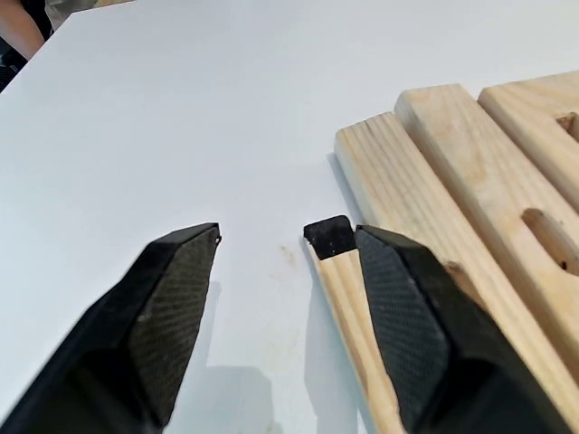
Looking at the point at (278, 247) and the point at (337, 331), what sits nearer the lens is the point at (337, 331).
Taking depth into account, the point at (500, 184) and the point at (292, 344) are 115 mm apart.
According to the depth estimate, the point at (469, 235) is 115 mm from the camera.
